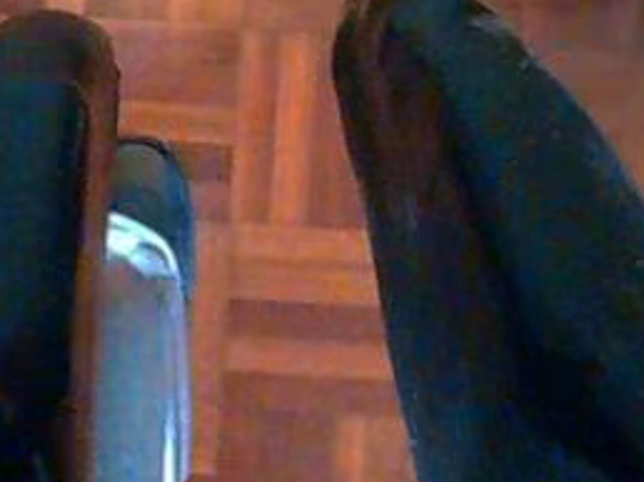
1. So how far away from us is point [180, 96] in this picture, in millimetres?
644 millimetres
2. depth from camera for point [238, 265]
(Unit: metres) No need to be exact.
0.68 metres
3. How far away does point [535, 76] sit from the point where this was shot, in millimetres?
87 millimetres
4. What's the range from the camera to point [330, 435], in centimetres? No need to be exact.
71 centimetres
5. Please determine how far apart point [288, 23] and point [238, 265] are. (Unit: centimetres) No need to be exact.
16 centimetres
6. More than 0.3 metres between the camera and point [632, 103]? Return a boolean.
true
